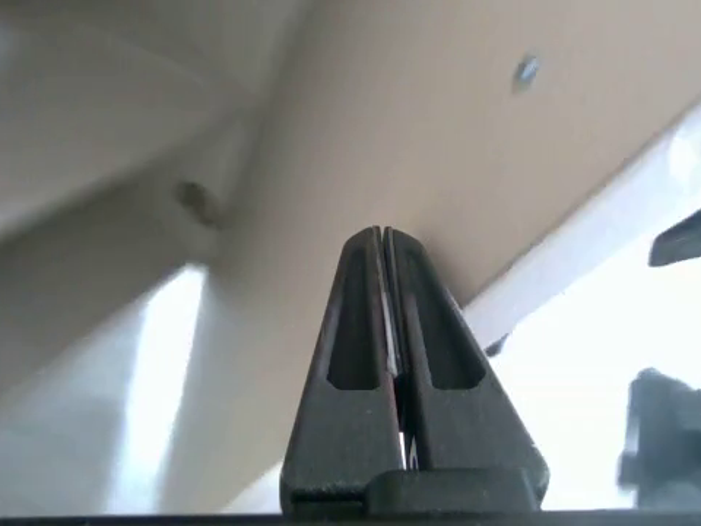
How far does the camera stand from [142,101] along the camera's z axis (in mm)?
445

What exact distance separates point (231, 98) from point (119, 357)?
431 mm

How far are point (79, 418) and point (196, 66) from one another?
1.581 feet

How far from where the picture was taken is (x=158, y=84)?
0.467 meters

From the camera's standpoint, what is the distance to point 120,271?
0.637 m

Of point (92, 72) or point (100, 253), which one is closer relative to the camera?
point (92, 72)

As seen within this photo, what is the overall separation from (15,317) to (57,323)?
0.043 meters

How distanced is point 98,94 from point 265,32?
0.162 meters

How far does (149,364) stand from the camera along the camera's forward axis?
2.363 feet

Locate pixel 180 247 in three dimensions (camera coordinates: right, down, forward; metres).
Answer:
(-0.245, -0.022, 0.680)

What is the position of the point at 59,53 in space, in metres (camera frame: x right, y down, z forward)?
(-0.264, -0.190, 0.426)

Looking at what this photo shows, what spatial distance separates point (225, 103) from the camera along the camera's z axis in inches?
19.99

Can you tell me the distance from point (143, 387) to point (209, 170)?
0.350 m

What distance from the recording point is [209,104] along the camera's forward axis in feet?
1.629

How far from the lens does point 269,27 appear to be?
443mm

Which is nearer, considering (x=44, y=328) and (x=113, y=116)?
(x=113, y=116)

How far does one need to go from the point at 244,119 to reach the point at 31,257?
326 mm

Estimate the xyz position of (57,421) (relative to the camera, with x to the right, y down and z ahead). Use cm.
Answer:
(-38.7, 20.9, 61.5)

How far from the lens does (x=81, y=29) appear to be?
0.456 meters

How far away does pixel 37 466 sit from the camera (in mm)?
577
